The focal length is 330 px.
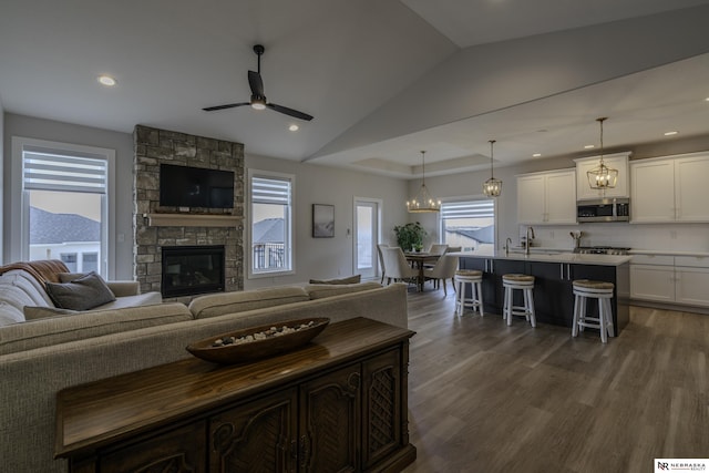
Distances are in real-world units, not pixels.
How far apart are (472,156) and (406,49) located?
4.04 m

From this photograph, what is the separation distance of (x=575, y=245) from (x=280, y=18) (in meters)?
6.29

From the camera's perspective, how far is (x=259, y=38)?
3.55 metres

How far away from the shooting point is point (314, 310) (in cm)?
196

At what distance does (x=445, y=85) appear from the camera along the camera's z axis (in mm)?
4402

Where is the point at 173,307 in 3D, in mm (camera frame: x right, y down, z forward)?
(-905, 354, 1630)

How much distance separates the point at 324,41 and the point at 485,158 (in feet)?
15.8

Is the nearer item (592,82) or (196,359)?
(196,359)

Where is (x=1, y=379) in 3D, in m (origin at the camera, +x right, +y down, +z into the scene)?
(-1.18, 0.48, 1.09)

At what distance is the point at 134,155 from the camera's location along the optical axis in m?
5.01

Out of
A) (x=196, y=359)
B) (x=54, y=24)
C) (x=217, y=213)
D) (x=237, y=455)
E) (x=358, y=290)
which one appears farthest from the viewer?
(x=217, y=213)

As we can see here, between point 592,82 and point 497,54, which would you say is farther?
point 497,54

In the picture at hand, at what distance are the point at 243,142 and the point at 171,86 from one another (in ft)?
5.93

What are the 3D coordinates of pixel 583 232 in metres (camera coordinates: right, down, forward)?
(4.38, -0.08, 6.25)

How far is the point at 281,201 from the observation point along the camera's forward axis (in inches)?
269

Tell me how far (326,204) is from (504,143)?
3828 mm

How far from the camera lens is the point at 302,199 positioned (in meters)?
7.08

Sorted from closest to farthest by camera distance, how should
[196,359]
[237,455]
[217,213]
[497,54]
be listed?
[237,455] → [196,359] → [497,54] → [217,213]

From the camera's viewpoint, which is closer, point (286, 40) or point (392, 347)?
point (392, 347)

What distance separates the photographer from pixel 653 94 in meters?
3.50

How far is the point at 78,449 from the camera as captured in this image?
88 cm

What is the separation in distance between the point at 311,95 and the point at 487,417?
173 inches

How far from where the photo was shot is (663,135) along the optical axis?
196 inches
